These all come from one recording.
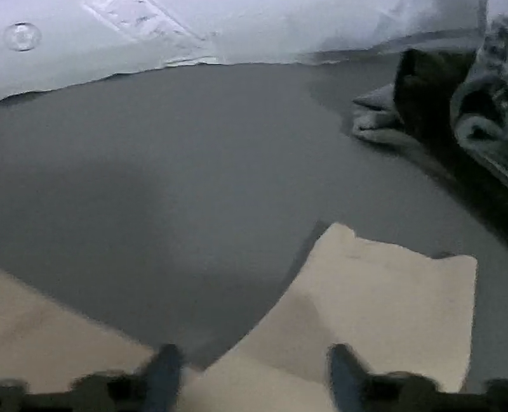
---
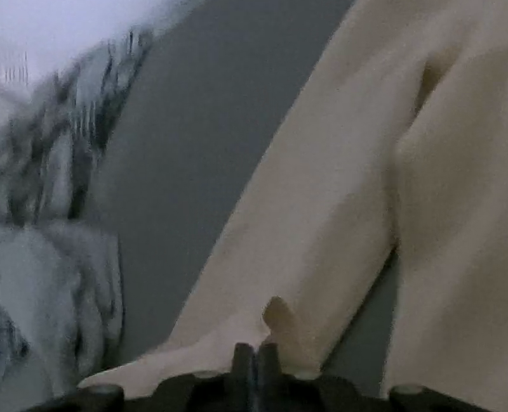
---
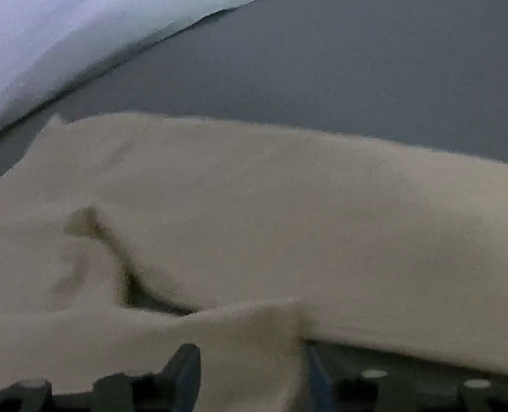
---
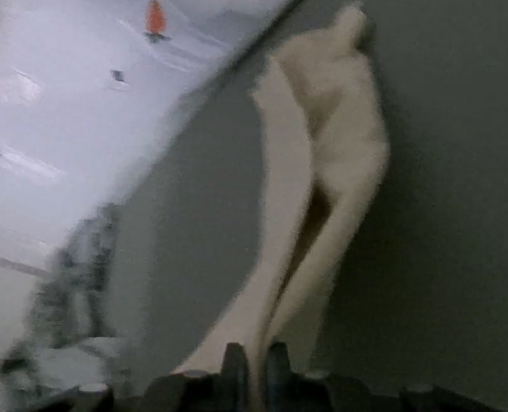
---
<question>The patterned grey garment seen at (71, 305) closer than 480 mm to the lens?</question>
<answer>No.</answer>
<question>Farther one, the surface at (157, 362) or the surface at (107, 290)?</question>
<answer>The surface at (107, 290).</answer>
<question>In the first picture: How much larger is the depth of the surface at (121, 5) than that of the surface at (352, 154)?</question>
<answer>78 mm.</answer>
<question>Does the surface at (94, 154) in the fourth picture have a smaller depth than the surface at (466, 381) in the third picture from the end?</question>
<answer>No.</answer>
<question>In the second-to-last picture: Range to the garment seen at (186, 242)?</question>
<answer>240 mm.</answer>
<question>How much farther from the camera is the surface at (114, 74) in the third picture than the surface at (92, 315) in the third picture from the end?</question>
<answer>101 mm.</answer>
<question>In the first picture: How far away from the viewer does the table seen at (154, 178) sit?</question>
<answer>283 mm.</answer>
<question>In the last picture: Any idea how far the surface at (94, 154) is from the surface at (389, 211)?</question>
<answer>700 mm.</answer>
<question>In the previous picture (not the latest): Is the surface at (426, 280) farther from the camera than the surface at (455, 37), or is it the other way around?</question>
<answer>The surface at (455, 37).</answer>
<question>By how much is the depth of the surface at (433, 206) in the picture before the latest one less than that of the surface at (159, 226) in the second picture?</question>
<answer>182 mm.</answer>
